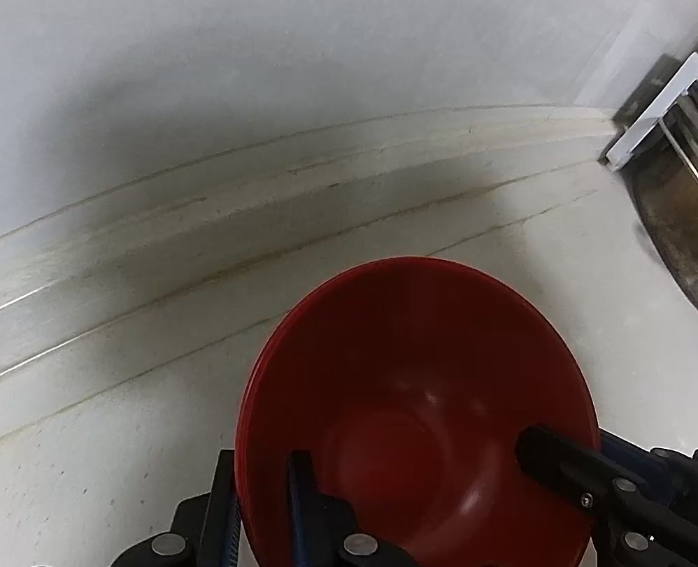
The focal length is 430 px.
[request] Which has the larger depth value, the surface at <259, 335> or the red bowl at pixel <415, 430>? Use a full sentence.
[reply] Comparing the surface at <259, 335> with the red bowl at pixel <415, 430>, the object at greater depth is the surface at <259, 335>.
[request] Find the distance between the surface at <216, 360> and the camera. Use a full sentence.
[reply] The surface at <216, 360> lies at roughly 17.4 cm from the camera.
[request] Between the surface at <111, 42> and the surface at <425, 82>, which is nearer the lens? Use a full sentence.
[reply] Between the surface at <425, 82> and the surface at <111, 42>, the one closer to the camera is the surface at <111, 42>.
